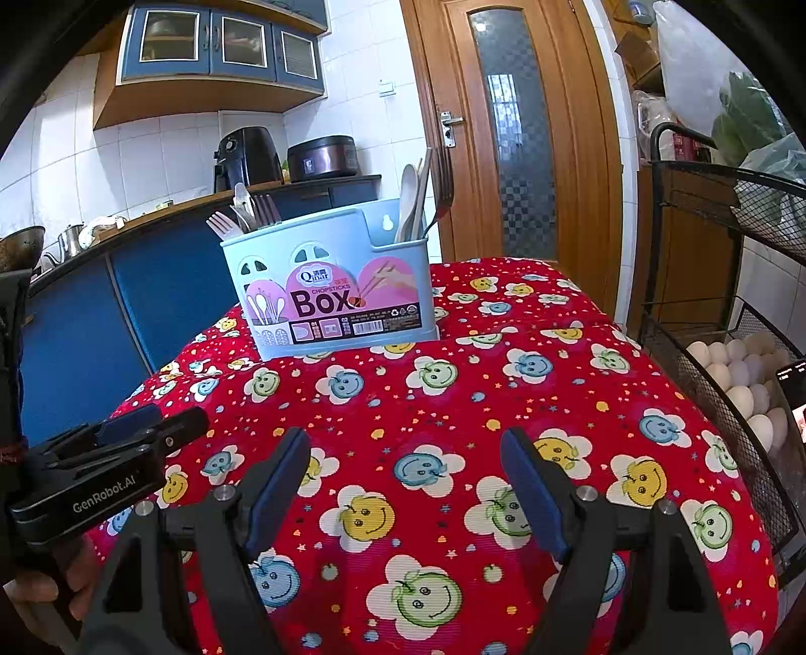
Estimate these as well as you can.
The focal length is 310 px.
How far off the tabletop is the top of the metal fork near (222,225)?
Its top is 15.7 cm up.
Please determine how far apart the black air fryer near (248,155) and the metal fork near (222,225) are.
I'd say 92.2 cm.
